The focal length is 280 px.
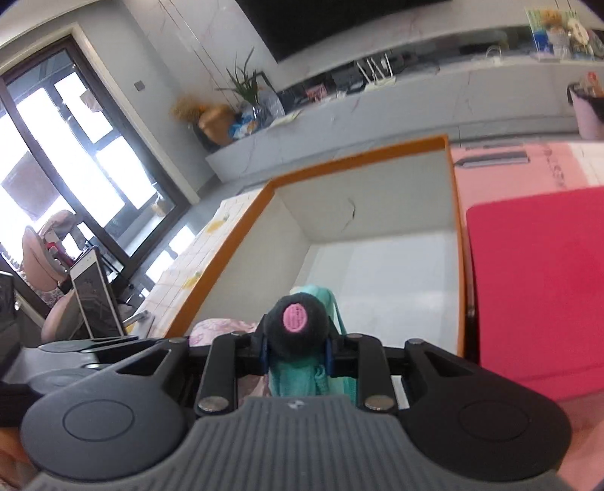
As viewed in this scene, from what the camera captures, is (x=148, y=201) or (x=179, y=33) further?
(x=148, y=201)

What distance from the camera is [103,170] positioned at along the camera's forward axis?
2.258 metres

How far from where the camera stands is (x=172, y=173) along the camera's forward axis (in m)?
2.288

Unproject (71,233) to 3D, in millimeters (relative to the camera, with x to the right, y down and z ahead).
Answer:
(-1546, -144, 1468)

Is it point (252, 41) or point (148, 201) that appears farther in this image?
point (148, 201)

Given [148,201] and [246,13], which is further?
[148,201]

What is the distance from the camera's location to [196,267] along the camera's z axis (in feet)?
1.761

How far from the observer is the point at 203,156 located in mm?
2447

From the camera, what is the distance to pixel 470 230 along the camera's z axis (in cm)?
13.6

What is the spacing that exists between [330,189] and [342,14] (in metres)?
1.543

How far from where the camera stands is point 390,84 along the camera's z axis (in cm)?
126.8

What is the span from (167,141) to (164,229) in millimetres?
807

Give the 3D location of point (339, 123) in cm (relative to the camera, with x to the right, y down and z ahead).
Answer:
(25.0, -79.7, 157.9)

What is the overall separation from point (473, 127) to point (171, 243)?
2.243m

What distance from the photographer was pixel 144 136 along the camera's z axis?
2047 millimetres

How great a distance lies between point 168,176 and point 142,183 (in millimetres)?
532

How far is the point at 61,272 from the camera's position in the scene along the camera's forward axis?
46.58 inches

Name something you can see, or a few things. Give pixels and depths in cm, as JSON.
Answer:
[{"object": "teal plush toy", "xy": [302, 372], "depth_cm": 9.7}, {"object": "stand", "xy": [139, 323], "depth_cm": 48.6}]
